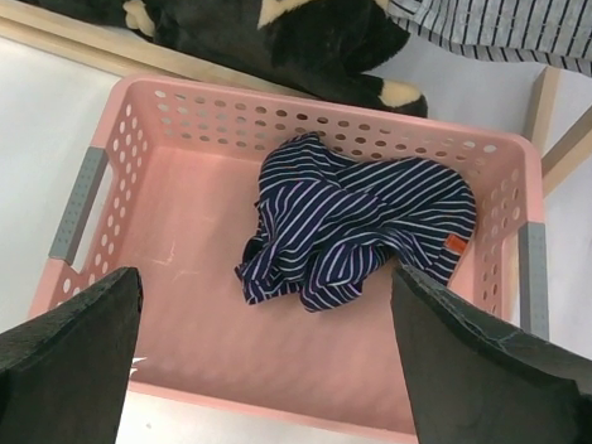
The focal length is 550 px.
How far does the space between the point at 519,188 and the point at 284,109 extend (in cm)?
16.8

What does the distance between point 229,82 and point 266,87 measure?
0.102 feet

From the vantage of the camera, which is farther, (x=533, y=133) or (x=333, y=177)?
(x=533, y=133)

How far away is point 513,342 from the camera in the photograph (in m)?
0.093

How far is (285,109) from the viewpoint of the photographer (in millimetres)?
384

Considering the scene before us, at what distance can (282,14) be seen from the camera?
1.153 ft

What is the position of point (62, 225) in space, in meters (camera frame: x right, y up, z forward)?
(-0.143, -0.002, 0.327)

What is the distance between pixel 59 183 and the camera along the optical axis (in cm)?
43.0

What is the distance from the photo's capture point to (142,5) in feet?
1.469

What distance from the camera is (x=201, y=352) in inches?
14.99

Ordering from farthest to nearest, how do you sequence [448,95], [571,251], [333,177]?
[448,95] → [571,251] → [333,177]

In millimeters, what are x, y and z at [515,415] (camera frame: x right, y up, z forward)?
(30, -27, 77)

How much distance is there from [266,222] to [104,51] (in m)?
0.238

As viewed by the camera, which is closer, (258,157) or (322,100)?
(322,100)

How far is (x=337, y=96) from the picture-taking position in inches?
15.18

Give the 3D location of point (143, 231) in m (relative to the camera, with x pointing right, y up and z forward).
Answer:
(-0.118, -0.007, 0.416)

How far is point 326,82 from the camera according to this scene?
37.5 centimetres

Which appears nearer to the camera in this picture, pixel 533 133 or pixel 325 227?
pixel 325 227

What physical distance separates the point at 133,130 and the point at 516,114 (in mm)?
331

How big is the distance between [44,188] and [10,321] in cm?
10.8

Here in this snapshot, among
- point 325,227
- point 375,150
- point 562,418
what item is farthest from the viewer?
point 375,150

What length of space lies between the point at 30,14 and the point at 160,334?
11.55 inches

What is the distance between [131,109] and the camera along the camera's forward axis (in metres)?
0.386
